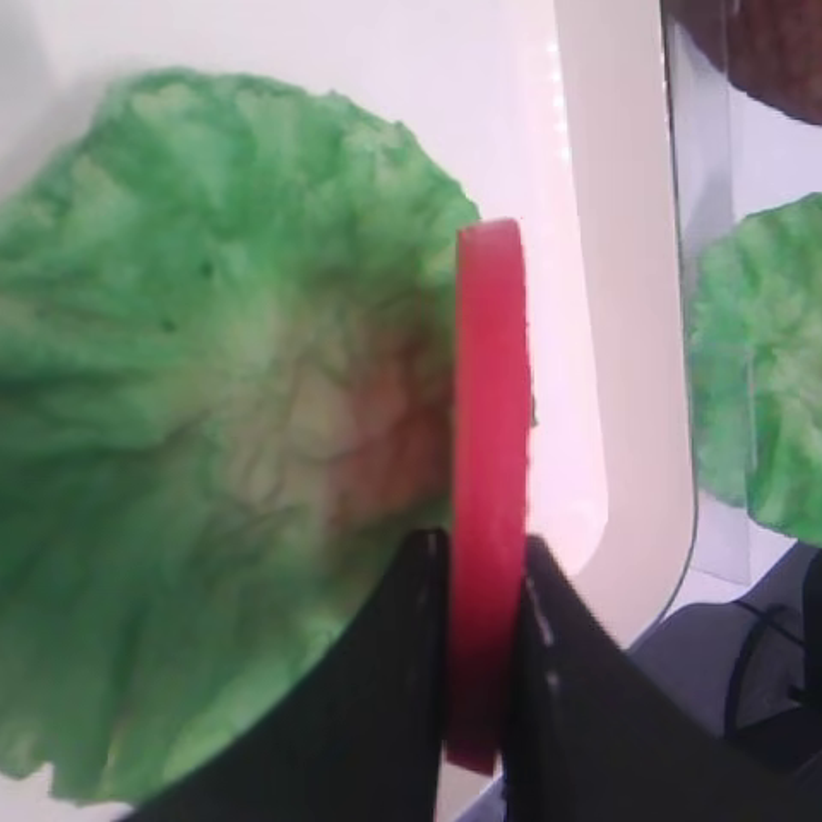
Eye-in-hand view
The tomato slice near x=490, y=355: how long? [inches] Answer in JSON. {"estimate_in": 2.6}
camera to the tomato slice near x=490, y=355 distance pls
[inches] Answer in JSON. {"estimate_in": 3.6}
